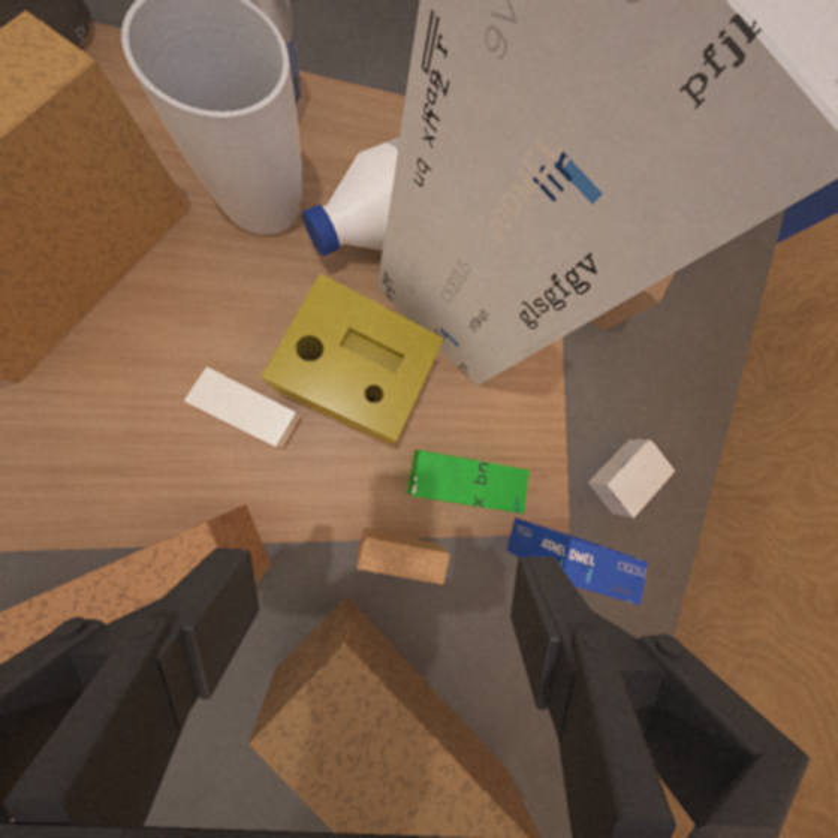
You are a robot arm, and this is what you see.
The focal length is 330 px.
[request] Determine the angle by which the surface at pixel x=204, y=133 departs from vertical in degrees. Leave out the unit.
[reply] 1
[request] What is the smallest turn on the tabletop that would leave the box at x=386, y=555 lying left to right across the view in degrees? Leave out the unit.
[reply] 14
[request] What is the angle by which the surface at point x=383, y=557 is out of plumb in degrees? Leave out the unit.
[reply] 90
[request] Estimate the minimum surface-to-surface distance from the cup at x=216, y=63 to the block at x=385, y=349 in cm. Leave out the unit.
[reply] 6.3
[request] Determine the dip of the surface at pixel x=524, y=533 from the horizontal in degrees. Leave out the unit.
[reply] 90
